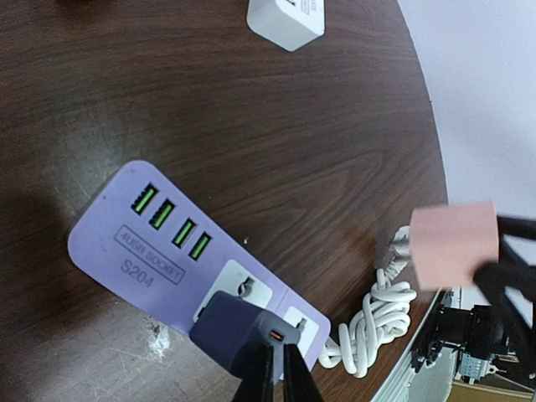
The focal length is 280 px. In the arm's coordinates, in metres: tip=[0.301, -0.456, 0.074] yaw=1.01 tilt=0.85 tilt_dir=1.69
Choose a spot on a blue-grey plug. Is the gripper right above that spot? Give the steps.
Blue-grey plug: at (239, 331)
Spot straight below the gripper: (195, 311)
Gap right in the picture ≈ -0.011 m (measured in the arm's xy plane; from this camera angle, the point appears right of the landing spot)
Gap up in the picture ≈ 0.010 m (measured in the arm's xy plane; from this camera angle, the point appears below the landing spot)
Picture right, in the arm's axes = (cos(yaw), sin(yaw)) = (cos(1.01), sin(1.01)) = (0.532, 0.847)
Picture up, in the arm's axes = (-sin(yaw), cos(yaw)) = (-0.847, 0.532)
Move = gap right × picture right + gap up × picture up = -0.011 × (0.532, 0.847) + 0.010 × (-0.847, 0.532) = (-0.014, -0.004) m
Goal = tip + move = (0.301, -0.456) + (-0.014, -0.004) = (0.287, -0.460) m
Distance to move = √((-0.014)² + (-0.004)²) = 0.015 m
Lined up (within 0.02 m)? 0.015 < 0.02, so yes
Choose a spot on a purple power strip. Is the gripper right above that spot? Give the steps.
Purple power strip: at (159, 243)
Spot straight below the gripper: (195, 311)
Gap right in the picture ≈ -0.030 m
Gap up in the picture ≈ 0.040 m
Picture right, in the arm's axes = (cos(yaw), sin(yaw)) = (cos(1.01), sin(1.01)) = (0.532, 0.847)
Picture up, in the arm's axes = (-sin(yaw), cos(yaw)) = (-0.847, 0.532)
Move = gap right × picture right + gap up × picture up = -0.030 × (0.532, 0.847) + 0.040 × (-0.847, 0.532) = (-0.050, -0.004) m
Goal = tip + move = (0.301, -0.456) + (-0.050, -0.004) = (0.251, -0.460) m
Distance to move = √((-0.050)² + (-0.004)²) = 0.050 m
Lined up (within 0.02 m)? 0.050 ≥ 0.02, so no
